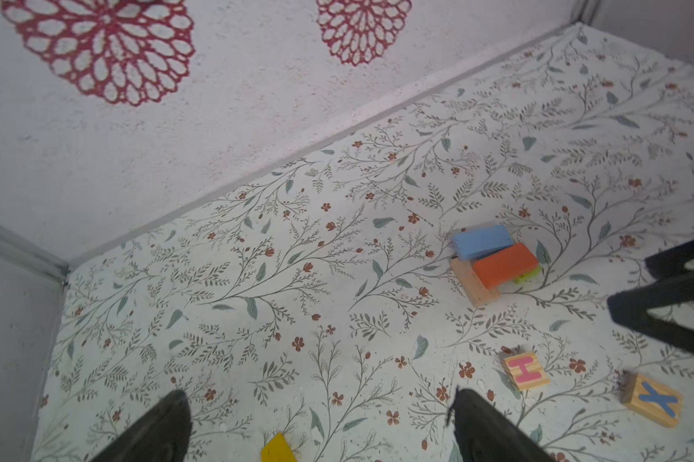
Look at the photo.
**Question:** Distance between end-effector fingertips and the orange block at x=510, y=263?
**Answer:** 31.4 cm.

**Question:** To grab the blue block at x=479, y=242, do I steer left or right?
**Answer:** Right.

